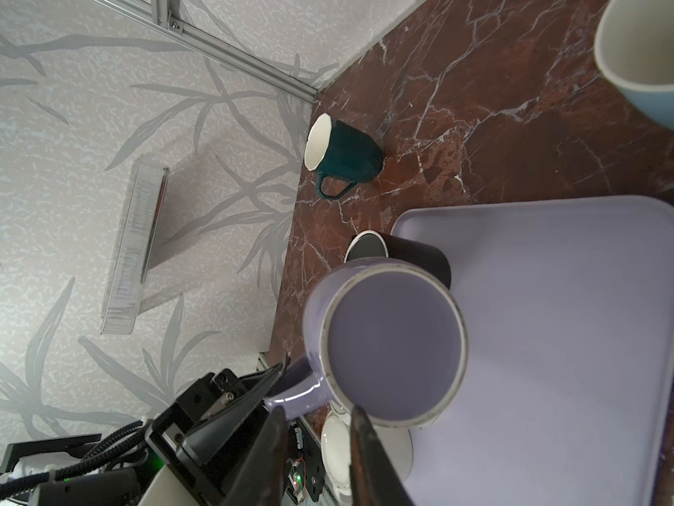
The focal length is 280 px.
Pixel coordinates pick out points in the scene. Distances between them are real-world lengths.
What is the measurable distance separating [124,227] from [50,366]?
1.093 feet

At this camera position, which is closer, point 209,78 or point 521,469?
point 521,469

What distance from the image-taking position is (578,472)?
0.740 feet

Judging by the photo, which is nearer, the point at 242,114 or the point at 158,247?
the point at 158,247

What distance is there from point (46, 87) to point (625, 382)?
3.146 feet

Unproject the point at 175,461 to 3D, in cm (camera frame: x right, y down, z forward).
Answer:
(-10.8, 13.0, 18.1)

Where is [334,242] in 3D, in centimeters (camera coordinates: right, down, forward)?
(-0.7, -2.0, 57.8)

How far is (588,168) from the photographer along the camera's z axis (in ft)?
0.84

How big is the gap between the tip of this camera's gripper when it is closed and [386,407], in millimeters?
55

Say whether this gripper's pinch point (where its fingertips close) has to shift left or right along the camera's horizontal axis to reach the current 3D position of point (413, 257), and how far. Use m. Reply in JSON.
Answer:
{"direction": "right", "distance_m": 0.088}

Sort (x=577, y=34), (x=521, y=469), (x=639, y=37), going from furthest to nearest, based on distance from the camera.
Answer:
(x=577, y=34)
(x=521, y=469)
(x=639, y=37)

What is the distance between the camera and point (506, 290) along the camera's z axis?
0.947 ft

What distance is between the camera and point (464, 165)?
1.161 ft

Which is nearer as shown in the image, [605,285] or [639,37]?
[639,37]

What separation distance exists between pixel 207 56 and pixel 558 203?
0.80 m

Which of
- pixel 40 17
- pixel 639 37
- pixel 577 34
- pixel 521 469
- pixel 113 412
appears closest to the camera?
pixel 639 37

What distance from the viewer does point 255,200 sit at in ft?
2.59

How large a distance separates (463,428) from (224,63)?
0.85 metres

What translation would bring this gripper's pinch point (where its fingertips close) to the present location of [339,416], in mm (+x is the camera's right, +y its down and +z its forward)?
(9, 131, 245)

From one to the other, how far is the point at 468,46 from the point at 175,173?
2.133ft

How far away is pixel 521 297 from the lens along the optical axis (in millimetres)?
277

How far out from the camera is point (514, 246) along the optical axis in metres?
0.29

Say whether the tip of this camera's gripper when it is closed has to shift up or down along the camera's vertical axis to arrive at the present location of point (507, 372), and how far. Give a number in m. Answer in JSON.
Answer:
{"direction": "down", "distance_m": 0.052}

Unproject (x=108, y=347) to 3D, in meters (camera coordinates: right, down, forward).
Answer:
(-0.552, 0.213, 0.640)

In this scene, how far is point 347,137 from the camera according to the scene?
1.425 feet

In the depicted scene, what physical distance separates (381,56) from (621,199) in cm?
45.8

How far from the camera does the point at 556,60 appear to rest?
290mm
